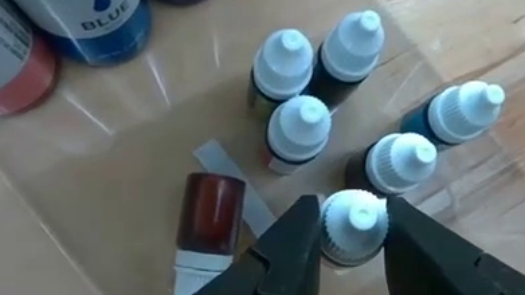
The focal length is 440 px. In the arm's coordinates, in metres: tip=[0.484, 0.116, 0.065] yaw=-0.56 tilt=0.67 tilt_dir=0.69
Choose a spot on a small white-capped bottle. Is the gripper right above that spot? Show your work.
Small white-capped bottle: pixel (356, 223)
Spot straight below the gripper: (313, 235)
Gap right in the image ~ -0.006 m (as if seen from straight overhead; perspective puts the point's pixel right of the landing spot)
Gap up in the image ~ -0.003 m
Image right, in the arm's axes = (cos(yaw), sin(yaw)) = (cos(-0.56), sin(-0.56)) = (0.847, -0.531)
Image up, in the arm's axes = (-sin(yaw), cos(yaw)) = (0.531, 0.847)
Move = gap right * image right + gap up * image up = -0.006 * (0.847, -0.531) + (-0.003) * (0.531, 0.847) = (-0.007, 0.001) m
Target = tip + move = (0.484, 0.116) + (-0.007, 0.001) = (0.477, 0.117) m
Distance to move = sqrt((-0.007)**2 + 0.001**2) = 0.007 m
Lined up (within 0.02 m)? 0.007 < 0.02, so yes
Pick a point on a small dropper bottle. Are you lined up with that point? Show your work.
Small dropper bottle: pixel (349, 51)
Spot straight below the gripper: (313, 235)
Gap right in the image ~ 0.000 m
Gap up in the image ~ 0.051 m
Image right, in the arm's axes = (cos(yaw), sin(yaw)) = (cos(-0.56), sin(-0.56)) = (0.847, -0.531)
Image up, in the arm's axes = (-sin(yaw), cos(yaw)) = (0.531, 0.847)
Move = gap right * image right + gap up * image up = 0.000 * (0.847, -0.531) + 0.051 * (0.531, 0.847) = (0.027, 0.043) m
Target = tip + move = (0.484, 0.116) + (0.027, 0.043) = (0.511, 0.159) m
Distance to move = sqrt(0.027**2 + 0.043**2) = 0.051 m
Lined up (within 0.02 m)? 0.051 >= 0.02, so no
